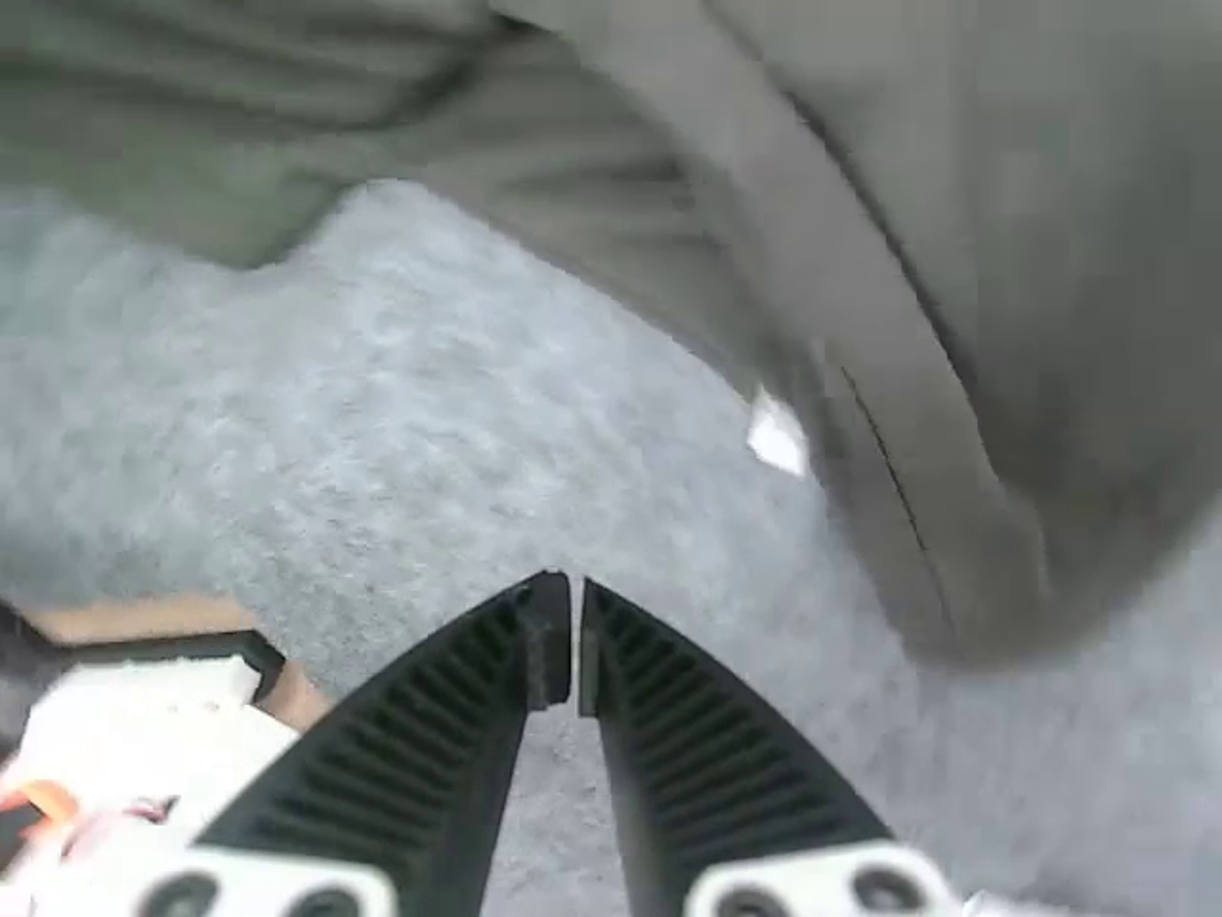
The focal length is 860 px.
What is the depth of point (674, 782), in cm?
9.1
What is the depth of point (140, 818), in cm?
24.3
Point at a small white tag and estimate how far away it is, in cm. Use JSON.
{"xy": [774, 436], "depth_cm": 22.4}
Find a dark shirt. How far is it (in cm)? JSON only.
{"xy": [993, 230], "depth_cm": 20.3}
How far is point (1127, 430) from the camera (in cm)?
22.4
